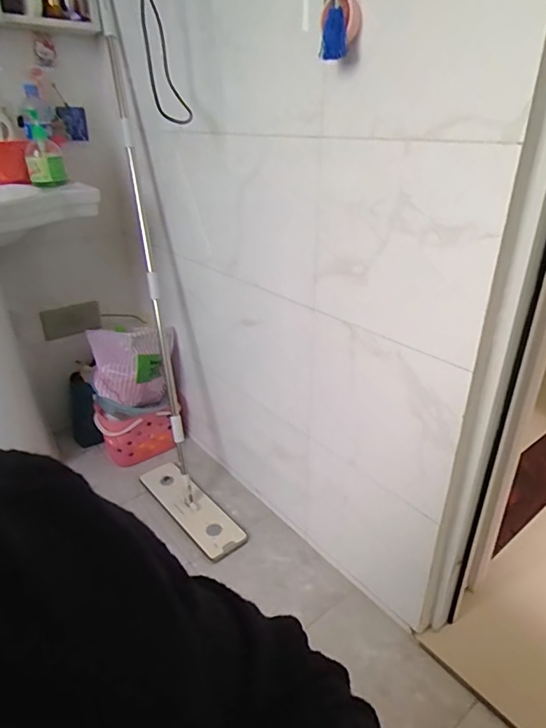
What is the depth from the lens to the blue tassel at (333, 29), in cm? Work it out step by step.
Opposite edges: (333, 4), (333, 61)
True span across the view ≈ 8.1 cm
Apparent span = 61 − 4 = 57 px
Focal length ≈ 480 px
Depth = focal length × true span ÷ apparent span = 480 × 8.1 ÷ 57 = 68.2 cm
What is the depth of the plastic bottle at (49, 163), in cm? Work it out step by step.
Opposite edges: (39, 140), (50, 187)
True span across the view ≈ 11.1 cm
Apparent span = √((50 − 39)² + (187 − 140)²) = 48 px
Depth = focal length × true span ÷ apparent span = 480 × 11.1 ÷ 48 = 111.0 cm
